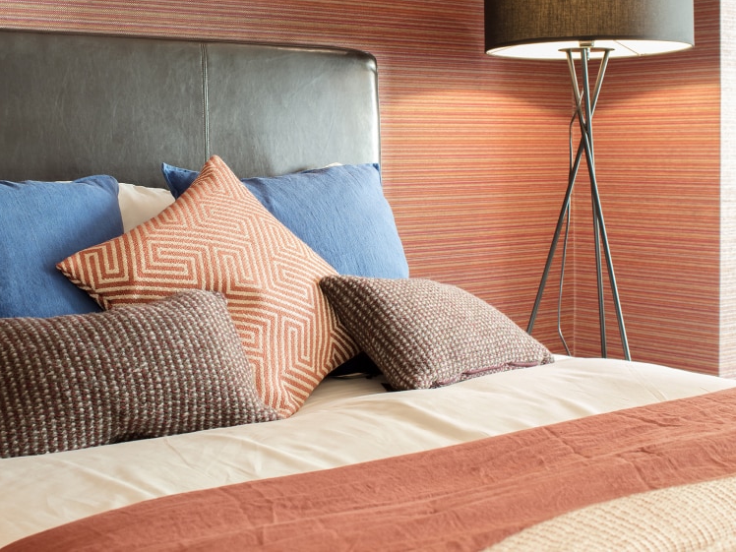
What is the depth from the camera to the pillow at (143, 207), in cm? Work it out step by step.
Opposite edges: (118, 200), (174, 201)
Actual size parallel to the image plane ≈ 12.9 cm
Apparent size = √((174 - 118)² + (201 - 200)²) = 56 px
Focal length ≈ 990 px
Distance from the camera = focal length × actual size / apparent size = 990 × 12.9 / 56 = 228.1 cm
